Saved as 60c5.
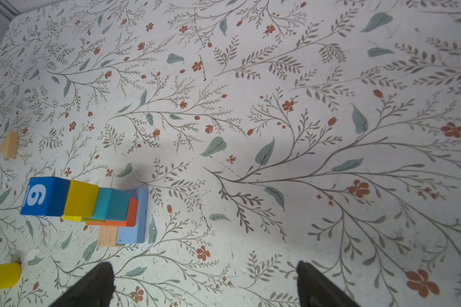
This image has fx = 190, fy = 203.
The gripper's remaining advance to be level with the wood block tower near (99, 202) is 9.5 cm.
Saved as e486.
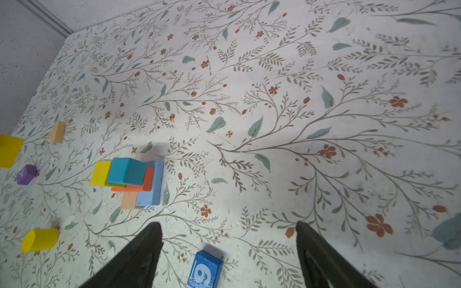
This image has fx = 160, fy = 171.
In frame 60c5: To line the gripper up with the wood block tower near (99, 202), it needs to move 10.4 cm left.
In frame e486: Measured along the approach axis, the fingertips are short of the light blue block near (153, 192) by 11.1 cm.
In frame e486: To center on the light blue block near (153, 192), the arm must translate left.
